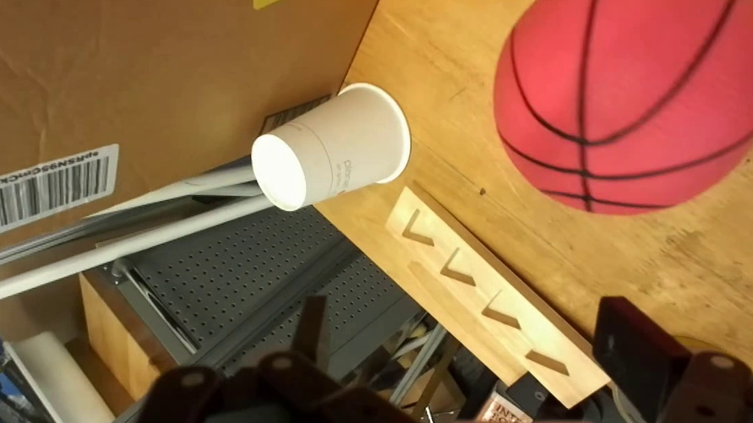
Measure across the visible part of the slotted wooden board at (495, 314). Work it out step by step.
True size: about 21.4 cm
Edges: (389, 216), (585, 397)
Apparent size = sqrt((585 - 389)^2 + (397 - 216)^2) = 267 px
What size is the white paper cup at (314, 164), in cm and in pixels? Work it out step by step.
True size: about 12.9 cm
Edges: (264, 193), (403, 114)
Apparent size = sqrt((403 - 264)^2 + (193 - 114)^2) = 160 px
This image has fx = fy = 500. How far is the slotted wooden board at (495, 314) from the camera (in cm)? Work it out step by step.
Depth = focal length * true size / apparent size = 500 * 21.4 / 267 = 40.1 cm
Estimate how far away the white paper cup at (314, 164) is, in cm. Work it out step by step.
Depth = focal length * true size / apparent size = 500 * 12.9 / 160 = 40.3 cm
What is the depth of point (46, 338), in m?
1.18
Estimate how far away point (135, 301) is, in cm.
98.7
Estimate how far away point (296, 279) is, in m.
1.01
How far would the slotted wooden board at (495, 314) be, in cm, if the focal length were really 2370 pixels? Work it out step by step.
Depth = focal length * true size / apparent size = 2370 * 21.4 / 267 = 190.0 cm
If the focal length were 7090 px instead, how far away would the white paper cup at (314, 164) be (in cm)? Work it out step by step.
Depth = focal length * true size / apparent size = 7090 * 12.9 / 160 = 571.6 cm
